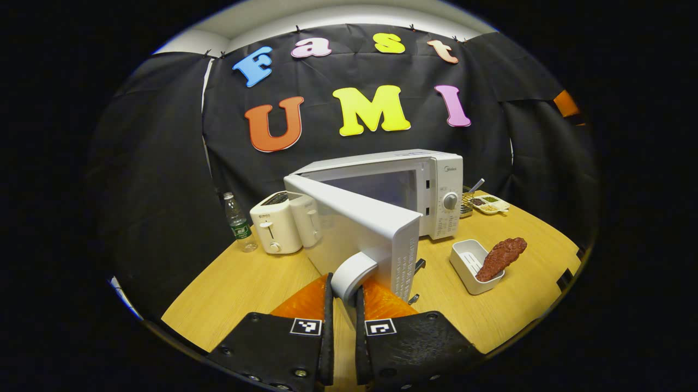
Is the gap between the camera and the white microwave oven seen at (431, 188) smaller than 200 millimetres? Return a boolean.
false
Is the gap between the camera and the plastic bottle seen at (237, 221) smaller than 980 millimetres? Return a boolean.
true
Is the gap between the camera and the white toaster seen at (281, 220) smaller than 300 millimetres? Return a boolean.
false
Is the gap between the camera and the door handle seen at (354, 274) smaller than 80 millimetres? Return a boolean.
false
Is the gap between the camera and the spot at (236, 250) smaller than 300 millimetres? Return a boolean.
false
